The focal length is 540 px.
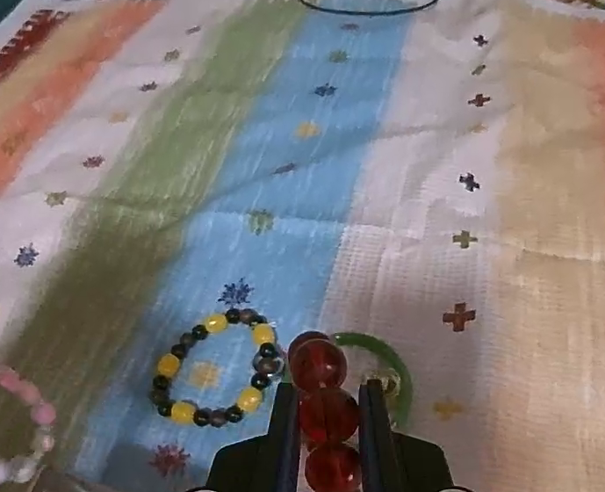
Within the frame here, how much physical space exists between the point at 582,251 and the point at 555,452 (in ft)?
0.469

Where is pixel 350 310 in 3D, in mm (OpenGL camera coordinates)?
(29, -39, -324)

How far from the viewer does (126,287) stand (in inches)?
14.33

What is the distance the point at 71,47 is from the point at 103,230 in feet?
1.277

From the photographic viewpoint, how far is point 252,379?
0.296m

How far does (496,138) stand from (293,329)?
229 mm

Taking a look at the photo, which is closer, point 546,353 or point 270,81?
point 546,353

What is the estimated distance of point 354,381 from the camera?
0.959 ft

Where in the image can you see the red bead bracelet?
[330, 409]

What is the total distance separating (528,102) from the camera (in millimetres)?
441

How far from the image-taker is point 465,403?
0.889 feet

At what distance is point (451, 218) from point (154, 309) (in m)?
0.209

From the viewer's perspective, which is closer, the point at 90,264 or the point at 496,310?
the point at 496,310

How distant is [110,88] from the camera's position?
550mm

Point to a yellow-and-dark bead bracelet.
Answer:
[180,409]

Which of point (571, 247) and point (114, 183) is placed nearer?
point (571, 247)

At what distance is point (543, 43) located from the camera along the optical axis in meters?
0.507

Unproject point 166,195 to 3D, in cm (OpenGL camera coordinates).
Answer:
(-10.8, 4.1, -42.0)

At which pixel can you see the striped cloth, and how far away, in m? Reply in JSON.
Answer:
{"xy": [601, 225], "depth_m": 0.338}

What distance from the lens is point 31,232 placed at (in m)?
0.412
